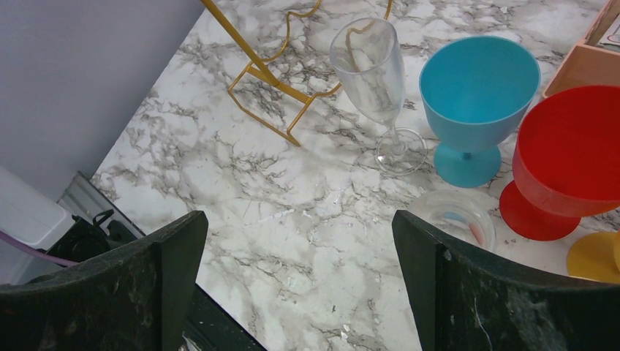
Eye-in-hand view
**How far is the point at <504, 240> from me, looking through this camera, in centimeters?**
34.6cm.

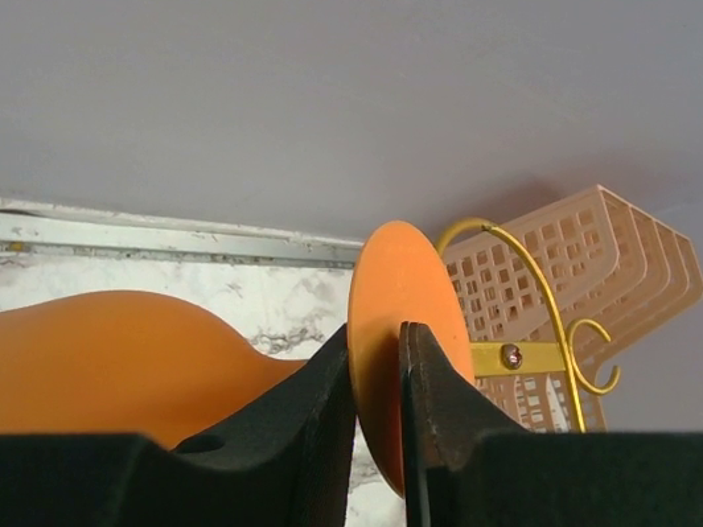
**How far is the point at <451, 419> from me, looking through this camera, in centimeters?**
8.1cm.

